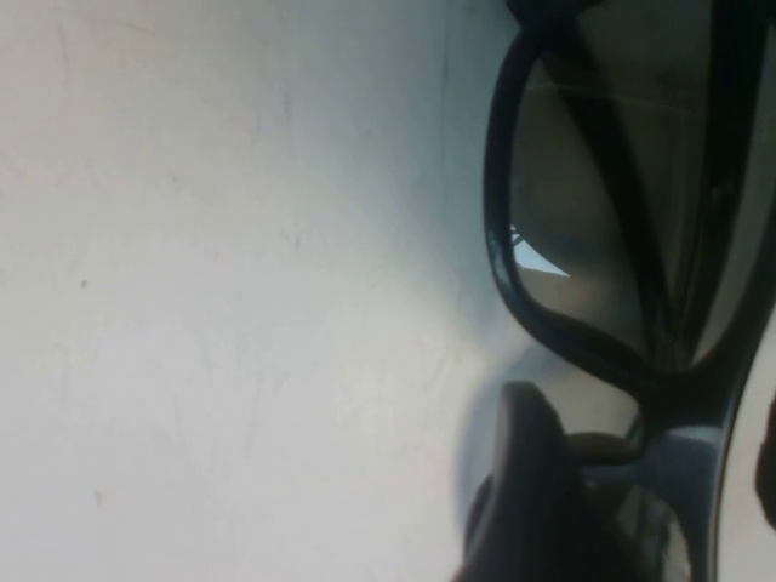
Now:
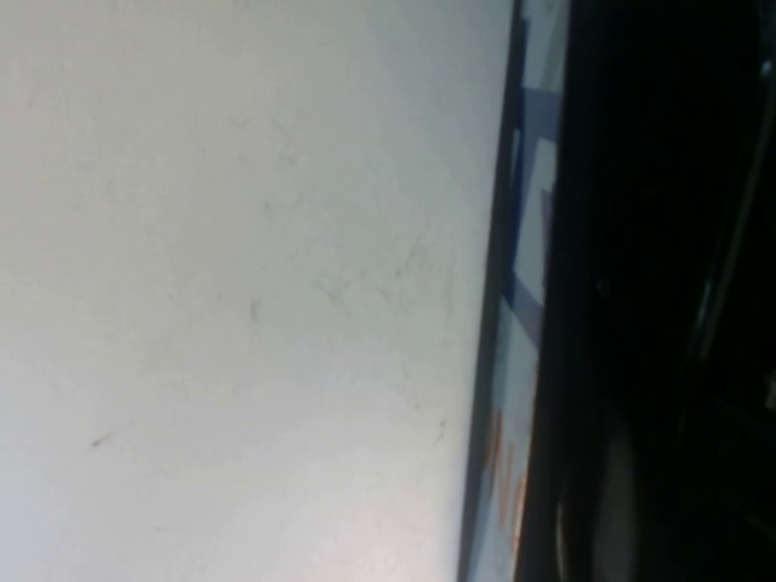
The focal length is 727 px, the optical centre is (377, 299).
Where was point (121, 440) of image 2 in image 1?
out of view
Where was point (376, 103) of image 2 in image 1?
out of view
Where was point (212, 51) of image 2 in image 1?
out of view
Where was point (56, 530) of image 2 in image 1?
out of view
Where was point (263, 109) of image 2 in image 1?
out of view
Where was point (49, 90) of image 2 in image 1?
out of view
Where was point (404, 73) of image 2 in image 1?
out of view
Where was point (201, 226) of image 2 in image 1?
out of view
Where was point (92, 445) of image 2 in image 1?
out of view
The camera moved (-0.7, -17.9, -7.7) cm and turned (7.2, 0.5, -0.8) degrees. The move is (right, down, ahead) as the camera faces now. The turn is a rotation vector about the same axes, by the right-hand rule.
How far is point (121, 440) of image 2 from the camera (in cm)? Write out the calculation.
Same point in image 1: out of view, so can't triangulate
Depth by eye ≈ 15.9 cm
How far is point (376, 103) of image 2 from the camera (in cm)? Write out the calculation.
Same point in image 1: out of view, so can't triangulate
Depth by eye ≈ 13.9 cm
